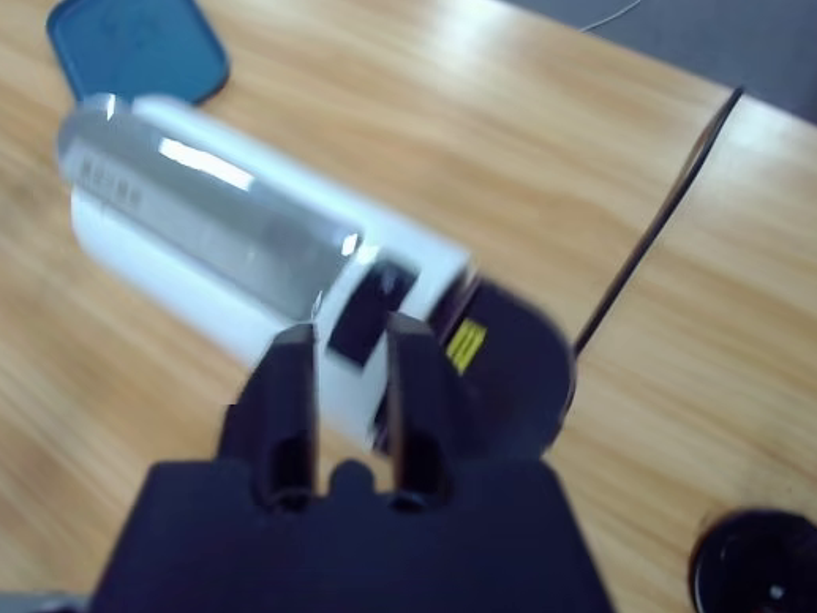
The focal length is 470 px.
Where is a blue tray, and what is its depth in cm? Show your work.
Location: (131, 35)
Endpoints: (71, 87), (197, 9)
Span in the image = sqrt((197 - 71)**2 + (87 - 9)**2) = 148 px
Real span ~ 16.8 cm
Distance from the camera = focal length * real span / span in the image = 470 * 16.8 / 148 = 53.4 cm
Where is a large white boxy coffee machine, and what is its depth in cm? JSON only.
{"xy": [250, 245], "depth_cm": 20.7}
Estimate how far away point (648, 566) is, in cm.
34.7
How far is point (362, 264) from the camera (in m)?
0.194
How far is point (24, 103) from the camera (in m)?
0.544
